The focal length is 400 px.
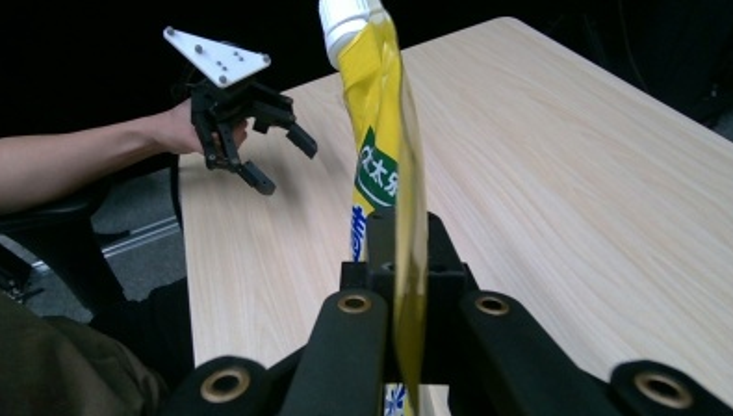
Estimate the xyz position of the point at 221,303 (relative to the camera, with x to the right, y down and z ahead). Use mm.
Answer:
(-147, 97, 406)

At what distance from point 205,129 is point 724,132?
5.336ft

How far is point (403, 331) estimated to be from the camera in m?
0.075

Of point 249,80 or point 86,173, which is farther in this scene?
point 86,173

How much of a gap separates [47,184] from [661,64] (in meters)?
1.636

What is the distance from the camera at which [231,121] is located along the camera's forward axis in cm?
42.6

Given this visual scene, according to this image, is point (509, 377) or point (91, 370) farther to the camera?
point (91, 370)

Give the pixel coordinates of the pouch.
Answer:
(377,103)

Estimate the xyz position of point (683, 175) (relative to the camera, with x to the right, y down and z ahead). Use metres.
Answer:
(0.328, -0.034, 0.420)

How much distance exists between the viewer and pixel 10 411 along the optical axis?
32.2cm

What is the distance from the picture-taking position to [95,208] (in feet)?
1.668

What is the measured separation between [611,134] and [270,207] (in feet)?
1.354

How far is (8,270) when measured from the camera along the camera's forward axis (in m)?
1.304

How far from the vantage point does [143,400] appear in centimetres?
41.5

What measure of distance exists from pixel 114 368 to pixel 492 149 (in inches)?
19.60

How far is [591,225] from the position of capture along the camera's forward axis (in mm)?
397

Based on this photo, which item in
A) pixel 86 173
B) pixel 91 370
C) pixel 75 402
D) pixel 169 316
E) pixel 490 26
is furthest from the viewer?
pixel 490 26

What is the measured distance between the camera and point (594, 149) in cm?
46.2
